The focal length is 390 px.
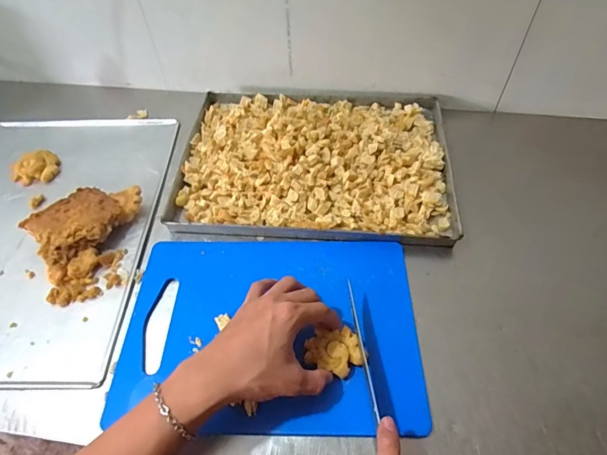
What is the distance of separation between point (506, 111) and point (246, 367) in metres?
0.619

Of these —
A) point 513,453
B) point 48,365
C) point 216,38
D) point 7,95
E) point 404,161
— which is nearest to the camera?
point 513,453

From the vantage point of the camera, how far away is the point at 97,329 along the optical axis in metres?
0.472

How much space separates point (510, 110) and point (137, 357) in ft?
2.268

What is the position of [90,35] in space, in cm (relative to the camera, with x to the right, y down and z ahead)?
(-37.9, -34.2, 70.3)

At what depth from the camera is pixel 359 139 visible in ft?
2.056

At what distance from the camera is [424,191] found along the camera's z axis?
22.13 inches

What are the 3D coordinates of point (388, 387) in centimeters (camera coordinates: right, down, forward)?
(9.1, 17.0, 41.9)

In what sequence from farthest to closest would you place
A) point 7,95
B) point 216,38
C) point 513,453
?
point 7,95 → point 216,38 → point 513,453

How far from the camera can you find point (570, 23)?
1.970 feet

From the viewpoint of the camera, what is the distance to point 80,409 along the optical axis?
0.420 meters

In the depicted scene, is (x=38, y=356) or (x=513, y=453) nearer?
(x=513, y=453)

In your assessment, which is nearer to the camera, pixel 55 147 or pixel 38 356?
pixel 38 356

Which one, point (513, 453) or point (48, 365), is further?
point (48, 365)

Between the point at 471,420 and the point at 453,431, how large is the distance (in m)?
0.023

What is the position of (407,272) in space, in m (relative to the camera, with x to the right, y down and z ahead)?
(0.135, 0.058, 0.512)

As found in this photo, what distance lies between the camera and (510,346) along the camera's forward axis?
451 millimetres

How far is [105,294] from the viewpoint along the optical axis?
50.3cm

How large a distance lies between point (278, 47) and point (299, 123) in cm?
14.7

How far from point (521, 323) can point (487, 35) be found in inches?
17.83

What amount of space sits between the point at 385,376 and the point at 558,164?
481 mm

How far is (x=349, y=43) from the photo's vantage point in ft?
2.170

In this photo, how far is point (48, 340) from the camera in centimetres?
46.8
